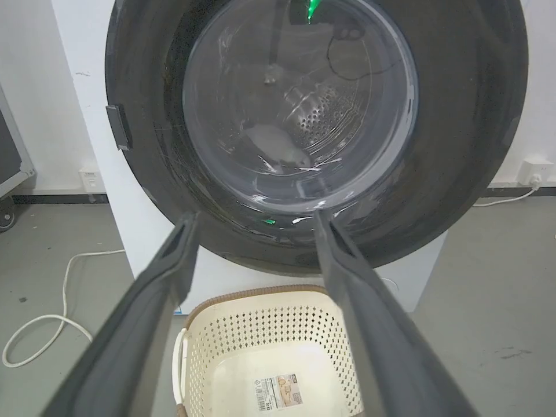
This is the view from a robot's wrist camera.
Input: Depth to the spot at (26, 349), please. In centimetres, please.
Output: 58.8cm.
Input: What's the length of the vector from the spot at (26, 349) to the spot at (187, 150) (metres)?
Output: 0.615m.
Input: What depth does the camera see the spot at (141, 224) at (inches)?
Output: 19.8in.
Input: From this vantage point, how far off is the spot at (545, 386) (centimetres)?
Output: 55.4cm.
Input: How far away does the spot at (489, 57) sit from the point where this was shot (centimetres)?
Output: 30.4cm.
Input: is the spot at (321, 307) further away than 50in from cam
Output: No.
